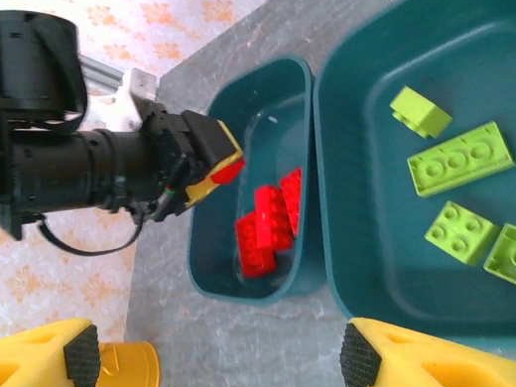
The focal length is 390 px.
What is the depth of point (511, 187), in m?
0.261
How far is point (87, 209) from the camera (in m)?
0.718
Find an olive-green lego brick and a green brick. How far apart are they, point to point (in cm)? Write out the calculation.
Olive-green lego brick: pixel (477, 154), depth: about 27.3 cm
Green brick: pixel (414, 109), depth: about 29.5 cm
Difference across the image: about 5.0 cm
Depth difference = 29.5 - 27.3 = 2.2 cm
Distance = sqrt(difference across the image^2 + depth difference^2) = sqrt(5.0^2 + 2.2^2) = 5.5 cm
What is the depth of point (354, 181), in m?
0.332
